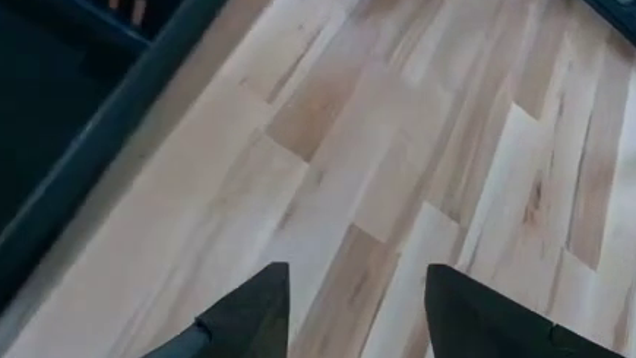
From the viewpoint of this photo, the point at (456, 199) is 37.0 cm away.
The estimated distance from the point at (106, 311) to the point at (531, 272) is 31.2 cm.
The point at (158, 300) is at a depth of 26.2 cm.
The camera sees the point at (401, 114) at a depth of 37.7 cm.
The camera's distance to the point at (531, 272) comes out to 37.6 cm.
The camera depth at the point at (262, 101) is 33.1 cm.
